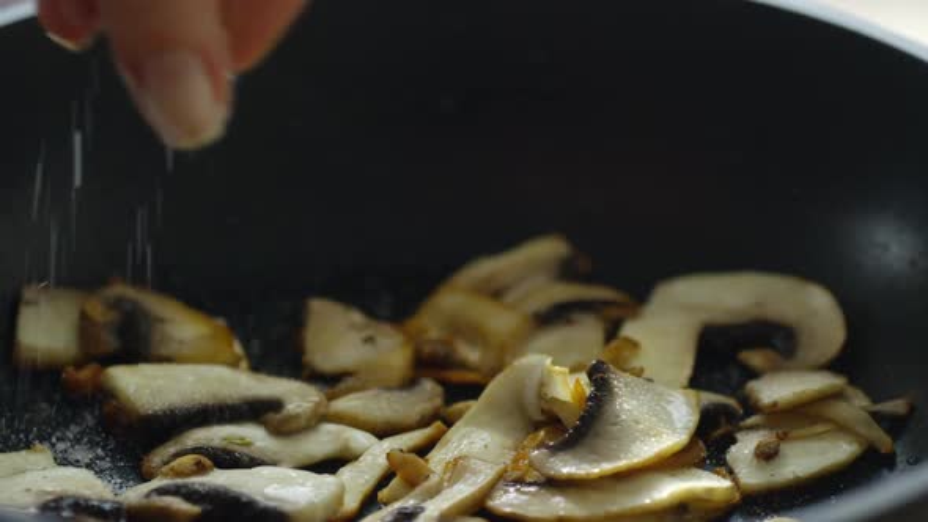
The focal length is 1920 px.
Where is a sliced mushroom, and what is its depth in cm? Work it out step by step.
Pixel: (261, 445)
Edges: (145, 458), (375, 442)
Span in pixels = √((375 - 145)² + (458 - 442)²) = 231 px
Real span ≈ 4.2 cm
Distance from the camera = focal length · real span / span in pixels = 1920 · 4.2 / 231 = 34.9 cm
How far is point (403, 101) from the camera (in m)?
0.429
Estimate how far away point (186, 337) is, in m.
0.380
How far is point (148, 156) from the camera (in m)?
0.407
